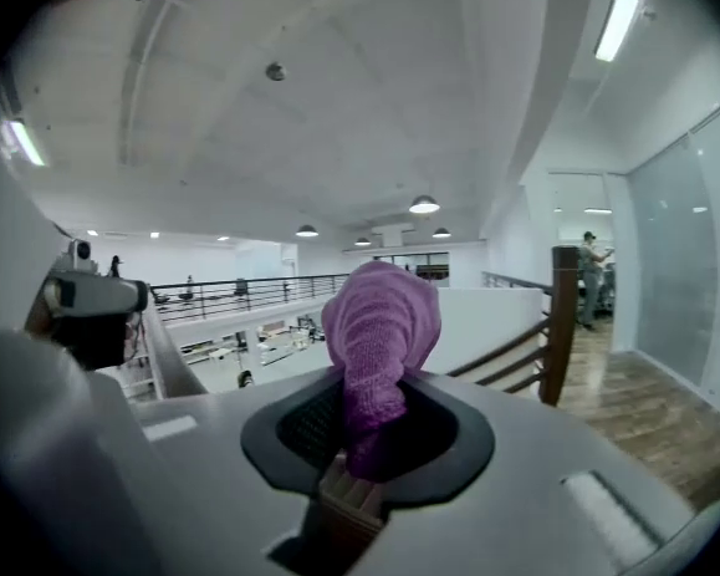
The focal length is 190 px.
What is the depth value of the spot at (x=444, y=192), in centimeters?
450 cm

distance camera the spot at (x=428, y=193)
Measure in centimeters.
468 cm

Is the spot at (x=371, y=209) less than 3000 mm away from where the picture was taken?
no

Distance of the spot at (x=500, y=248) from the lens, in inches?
137 in

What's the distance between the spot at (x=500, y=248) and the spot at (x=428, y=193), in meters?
2.50 m

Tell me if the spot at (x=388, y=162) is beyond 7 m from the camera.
no

